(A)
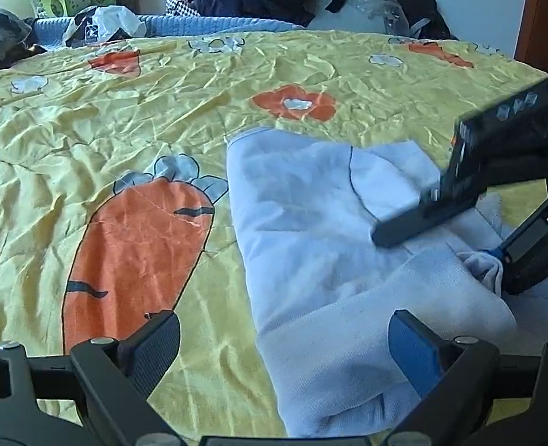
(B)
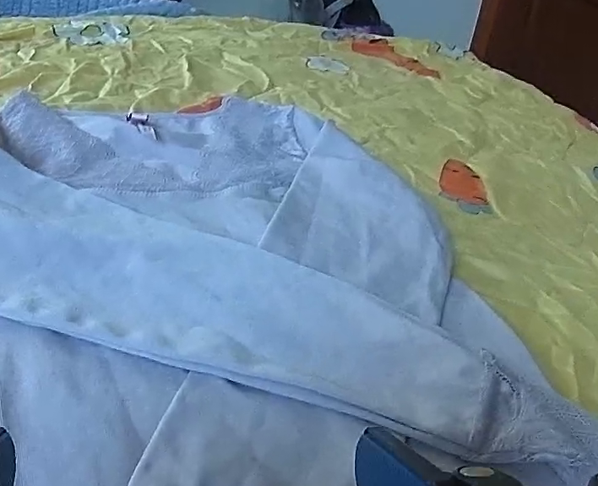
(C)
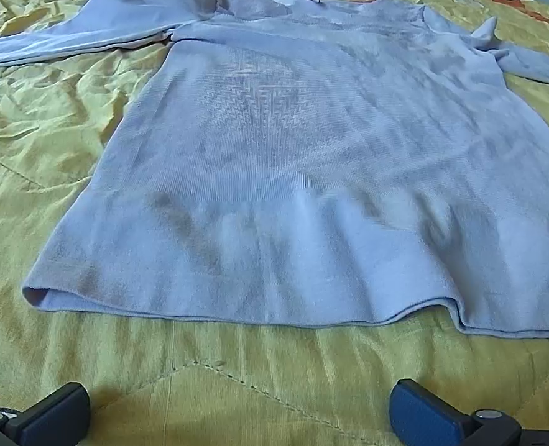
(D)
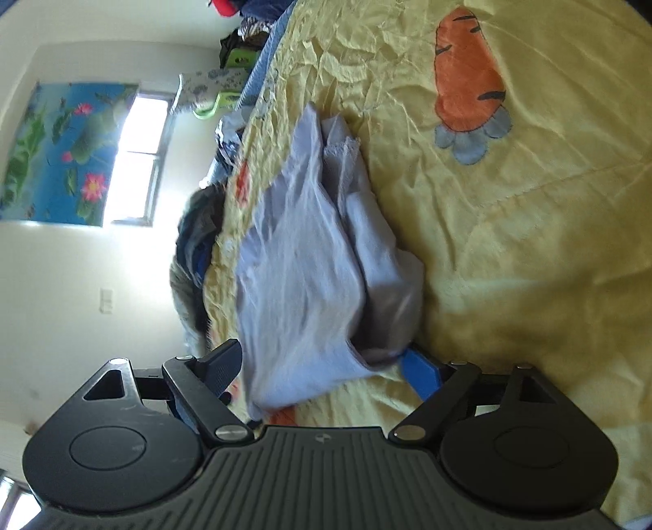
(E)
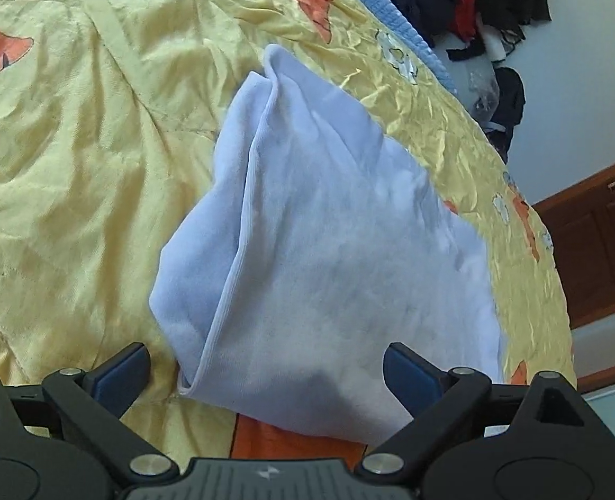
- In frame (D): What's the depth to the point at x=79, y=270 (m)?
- ~1.709 m
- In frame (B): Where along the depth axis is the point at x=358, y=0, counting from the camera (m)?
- ~2.011 m
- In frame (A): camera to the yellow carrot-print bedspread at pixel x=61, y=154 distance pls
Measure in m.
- ~0.366 m
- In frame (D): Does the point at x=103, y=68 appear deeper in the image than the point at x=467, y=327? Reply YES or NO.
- YES
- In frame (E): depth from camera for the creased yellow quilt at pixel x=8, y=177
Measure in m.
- ~0.120 m
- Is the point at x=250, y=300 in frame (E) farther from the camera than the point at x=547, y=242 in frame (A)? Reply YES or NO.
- NO
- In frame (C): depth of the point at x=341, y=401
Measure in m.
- ~0.144 m
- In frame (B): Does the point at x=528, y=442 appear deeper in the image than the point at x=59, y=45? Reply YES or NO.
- NO
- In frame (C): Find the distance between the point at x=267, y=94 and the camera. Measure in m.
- ~0.304 m
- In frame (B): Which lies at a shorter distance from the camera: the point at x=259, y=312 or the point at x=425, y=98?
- the point at x=259, y=312
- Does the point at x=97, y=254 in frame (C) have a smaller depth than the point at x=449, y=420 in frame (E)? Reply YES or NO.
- NO
